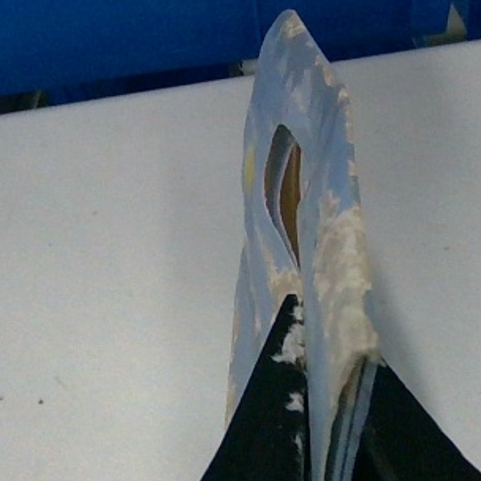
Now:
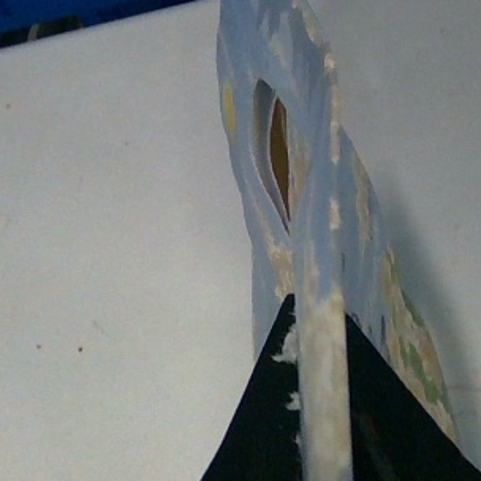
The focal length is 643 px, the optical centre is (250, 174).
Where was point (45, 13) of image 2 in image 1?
[20, 85]
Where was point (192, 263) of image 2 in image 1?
[150, 326]
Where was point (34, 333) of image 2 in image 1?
out of view
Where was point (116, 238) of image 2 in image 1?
[80, 300]
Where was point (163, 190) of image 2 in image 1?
[127, 258]
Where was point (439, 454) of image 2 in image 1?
on the gripper
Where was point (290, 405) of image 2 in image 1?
on the gripper
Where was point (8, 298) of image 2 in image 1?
out of view
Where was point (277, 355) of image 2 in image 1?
on the gripper
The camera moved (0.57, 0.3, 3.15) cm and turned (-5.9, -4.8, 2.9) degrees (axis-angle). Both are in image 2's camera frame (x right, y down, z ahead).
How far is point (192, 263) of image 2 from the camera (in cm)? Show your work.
Same point in image 1: (150, 326)
Lens distortion: small
With the camera's turn undone = (150, 326) rotated by (5.9, 4.8, -2.9) degrees = (212, 260)
Parallax in x = 212 - 192 = 20 px
Pixels from centre = 212 - 250 = -38 px
Depth = (focal length × move right - pixels from centre × move ahead) / parallax = (643 × 0.57 - (-38) × 3.15) / 20 = (366.51 - (-119.7)) / 20 = 486.21 / 20 = 24.3 cm
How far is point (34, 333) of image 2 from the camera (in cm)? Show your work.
Same point in image 1: out of view, so can't triangulate
Depth by eye ≈ 24.6 cm
